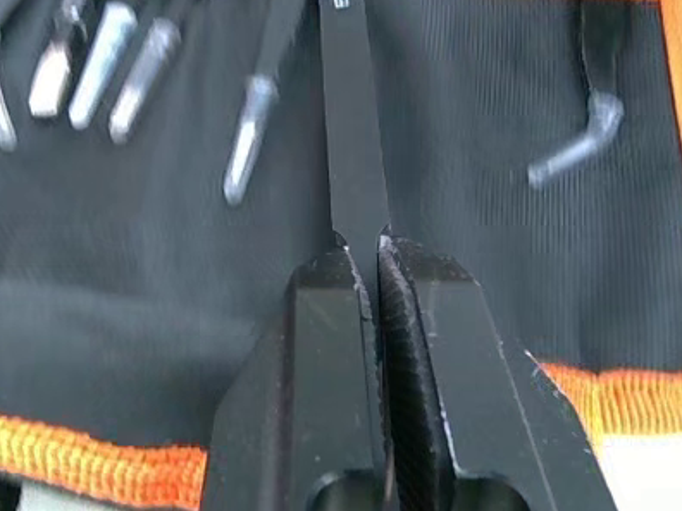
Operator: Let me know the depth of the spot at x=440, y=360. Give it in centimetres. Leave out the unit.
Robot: 6.8
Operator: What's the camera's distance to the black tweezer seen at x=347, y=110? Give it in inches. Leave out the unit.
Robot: 4.6
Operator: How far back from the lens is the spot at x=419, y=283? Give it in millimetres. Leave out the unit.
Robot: 77
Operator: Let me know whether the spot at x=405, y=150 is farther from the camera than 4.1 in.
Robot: Yes.
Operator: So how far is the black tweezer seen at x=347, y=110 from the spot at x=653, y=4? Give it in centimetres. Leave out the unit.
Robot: 7.7
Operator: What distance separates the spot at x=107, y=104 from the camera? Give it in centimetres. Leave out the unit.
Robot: 13.2
